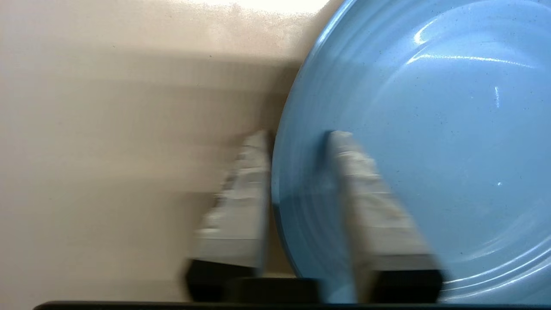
Checking the point at (194, 38) against the point at (486, 105), the farther from the camera turns out to be the point at (486, 105).
Seen from the camera, the point at (176, 286) lies at a depth of 6.1 inches.
Seen from the camera, the point at (474, 131) lies at a depth of 6.1 inches.
From the lens, the point at (412, 205) is about 6.6 inches away.
